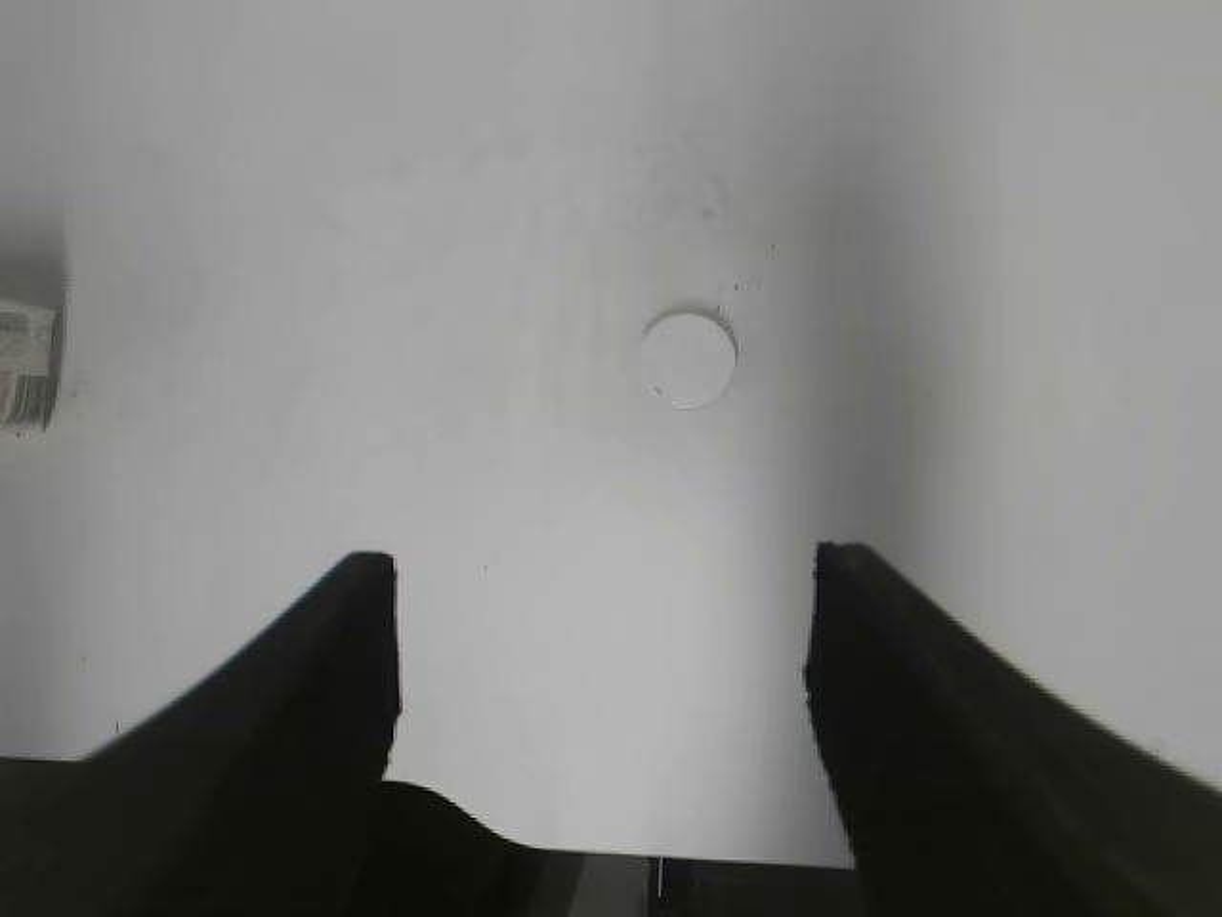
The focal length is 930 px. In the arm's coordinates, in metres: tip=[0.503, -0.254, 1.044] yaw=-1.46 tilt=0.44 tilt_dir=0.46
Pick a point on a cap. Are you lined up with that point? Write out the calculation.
Cap: at (688, 358)
Going straight down, the gripper lands at: (697, 477)
Error right in the image ≈ -0.004 m
Error up in the image ≈ 0.048 m
Image right, in the arm's axes = (cos(yaw), sin(yaw)) = (cos(-1.46), sin(-1.46)) = (0.111, -0.994)
Image up, in the arm's axes = (-sin(yaw), cos(yaw)) = (0.994, 0.111)
Move = error right × image right + error up × image up = -0.004 × (0.111, -0.994) + 0.048 × (0.994, 0.111) = (0.047, 0.009) m
Target = tip + move = (0.503, -0.254) + (0.047, 0.009) = (0.550, -0.245) m
Length of the move = √(0.047² + 0.009²) = 0.048 m
Lined up (within 0.02 m)? 0.048 ≥ 0.02, so no
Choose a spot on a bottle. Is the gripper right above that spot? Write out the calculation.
Bottle: at (27, 367)
Going straight down, the gripper lands at: (697, 477)
Error right in the image ≈ -0.274 m
Error up in the image ≈ 0.047 m
Image right, in the arm's axes = (cos(yaw), sin(yaw)) = (cos(-1.46), sin(-1.46)) = (0.111, -0.994)
Image up, in the arm's axes = (-sin(yaw), cos(yaw)) = (0.994, 0.111)
Move = error right × image right + error up × image up = -0.274 × (0.111, -0.994) + 0.047 × (0.994, 0.111) = (0.016, 0.278) m
Target = tip + move = (0.503, -0.254) + (0.016, 0.278) = (0.519, 0.024) m
Length of the move = √(0.016² + 0.278²) = 0.278 m
Lined up (within 0.02 m)? 0.278 ≥ 0.02, so no
